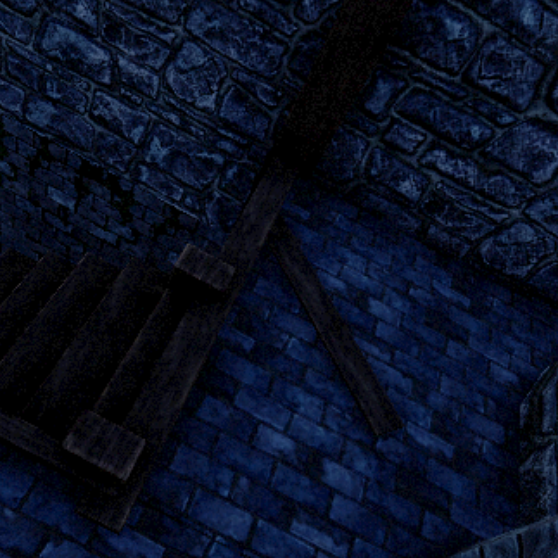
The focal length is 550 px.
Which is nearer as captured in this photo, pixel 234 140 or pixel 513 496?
pixel 513 496

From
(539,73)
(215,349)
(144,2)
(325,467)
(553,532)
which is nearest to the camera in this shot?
(553,532)

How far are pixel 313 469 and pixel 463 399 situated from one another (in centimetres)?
144

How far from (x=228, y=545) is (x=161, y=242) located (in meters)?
3.90

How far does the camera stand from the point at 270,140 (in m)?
4.97

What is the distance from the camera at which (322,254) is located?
4.50m

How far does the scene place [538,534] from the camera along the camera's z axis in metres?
2.53

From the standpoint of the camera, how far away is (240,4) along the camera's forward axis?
172 inches

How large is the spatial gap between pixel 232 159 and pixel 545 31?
2.39 metres

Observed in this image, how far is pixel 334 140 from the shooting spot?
4844 mm

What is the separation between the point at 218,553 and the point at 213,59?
3713 millimetres

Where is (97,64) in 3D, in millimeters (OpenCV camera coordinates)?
(-1602, -1818, 4924)

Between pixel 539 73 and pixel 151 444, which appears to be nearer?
pixel 151 444

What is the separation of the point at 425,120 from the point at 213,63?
170 centimetres

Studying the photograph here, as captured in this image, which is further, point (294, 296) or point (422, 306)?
point (422, 306)

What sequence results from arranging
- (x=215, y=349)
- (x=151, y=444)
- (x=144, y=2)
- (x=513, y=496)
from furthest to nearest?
(x=144, y=2) → (x=513, y=496) → (x=215, y=349) → (x=151, y=444)

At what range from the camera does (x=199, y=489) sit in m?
2.82

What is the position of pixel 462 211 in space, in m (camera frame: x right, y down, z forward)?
(1.44, -0.50, 4.96)

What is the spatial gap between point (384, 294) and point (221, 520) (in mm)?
2339

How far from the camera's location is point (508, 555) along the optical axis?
261 centimetres

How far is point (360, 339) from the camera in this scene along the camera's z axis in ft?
13.4

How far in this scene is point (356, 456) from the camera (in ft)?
11.2

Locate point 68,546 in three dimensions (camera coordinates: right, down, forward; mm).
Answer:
(-996, 1267, 2342)
